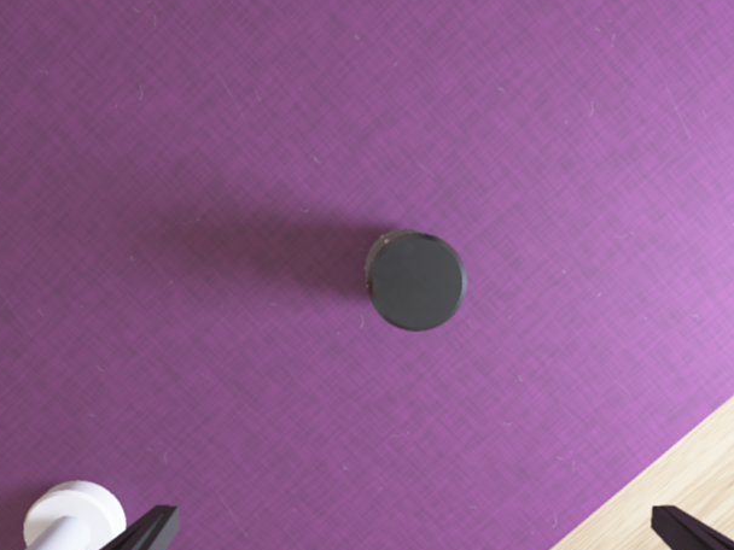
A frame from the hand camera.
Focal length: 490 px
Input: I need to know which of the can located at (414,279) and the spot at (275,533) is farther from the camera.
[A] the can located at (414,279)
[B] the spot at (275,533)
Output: [B]
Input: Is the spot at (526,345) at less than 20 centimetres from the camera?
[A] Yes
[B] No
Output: [B]
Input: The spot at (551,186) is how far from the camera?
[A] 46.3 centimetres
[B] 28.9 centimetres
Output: [A]
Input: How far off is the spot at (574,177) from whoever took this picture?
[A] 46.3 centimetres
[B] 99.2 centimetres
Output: [A]
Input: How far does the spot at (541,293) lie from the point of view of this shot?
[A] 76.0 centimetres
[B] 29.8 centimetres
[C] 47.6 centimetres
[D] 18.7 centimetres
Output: [C]
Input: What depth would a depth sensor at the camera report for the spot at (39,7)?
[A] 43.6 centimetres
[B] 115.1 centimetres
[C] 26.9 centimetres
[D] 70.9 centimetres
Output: [A]
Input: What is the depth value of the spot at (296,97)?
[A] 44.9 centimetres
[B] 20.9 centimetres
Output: [A]
